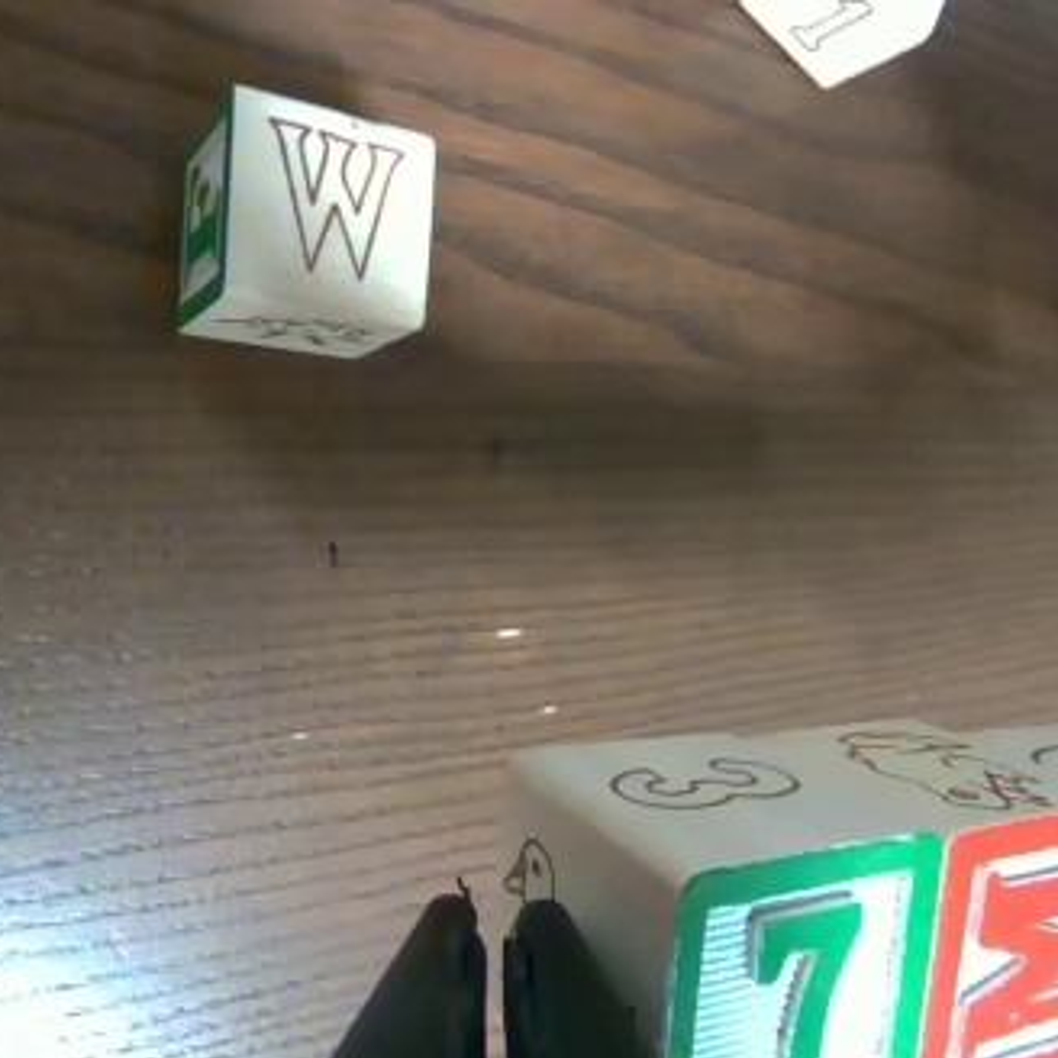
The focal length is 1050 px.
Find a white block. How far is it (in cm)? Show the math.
Pixel: (311, 179)
Endpoints: (186, 212), (430, 236)
Size in the image = sqrt((430 - 186)^2 + (236 - 212)^2) = 245 px
Actual size ≈ 3.7 cm
Distance from the camera = focal length * actual size / size in the image = 1050 * 3.7 / 245 = 15.9 cm
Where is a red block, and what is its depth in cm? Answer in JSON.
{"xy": [1043, 872], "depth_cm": 9.8}
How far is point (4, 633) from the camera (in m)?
0.158
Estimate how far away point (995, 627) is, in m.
0.279
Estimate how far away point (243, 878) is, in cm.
17.8
